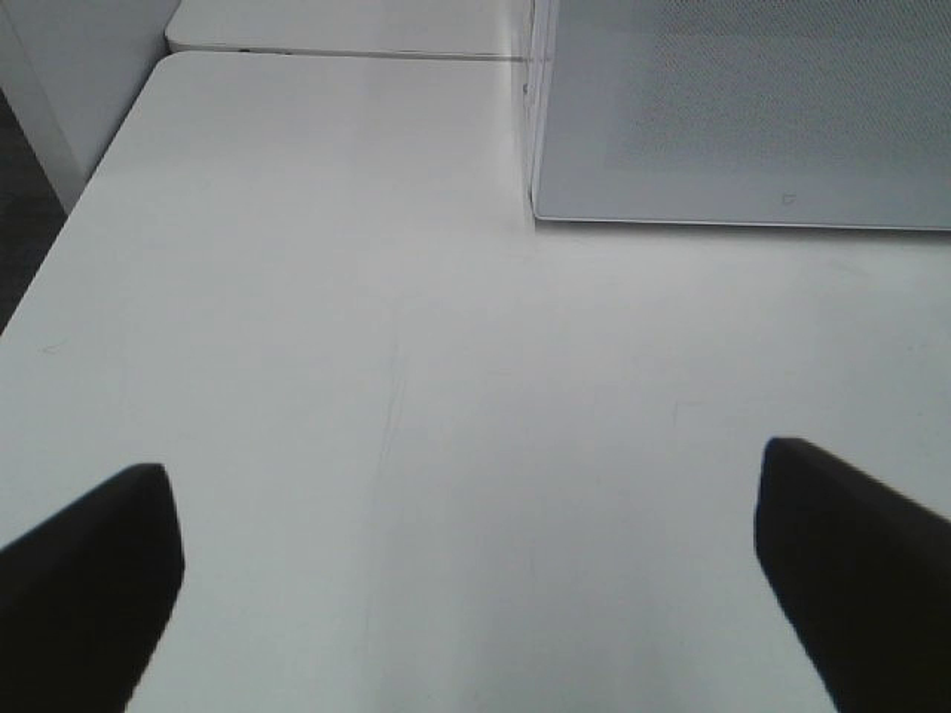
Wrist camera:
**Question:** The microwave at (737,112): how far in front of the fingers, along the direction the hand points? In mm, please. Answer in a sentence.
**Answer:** Moving straight along its axis, the tool tip reaches the level of the microwave at (737,112) after 384 mm.

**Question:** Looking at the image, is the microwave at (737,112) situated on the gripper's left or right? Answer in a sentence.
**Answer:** For alignment with the microwave at (737,112), the direction of travel is right.

